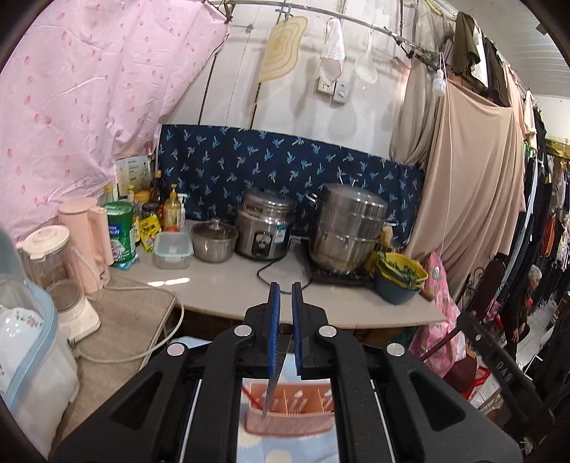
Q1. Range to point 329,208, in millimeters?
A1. 786

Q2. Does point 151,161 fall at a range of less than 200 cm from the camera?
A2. Yes

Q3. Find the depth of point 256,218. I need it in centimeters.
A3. 82

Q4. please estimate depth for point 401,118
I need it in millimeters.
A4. 1022

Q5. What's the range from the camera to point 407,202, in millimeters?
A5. 1041

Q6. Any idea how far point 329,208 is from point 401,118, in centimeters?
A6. 81

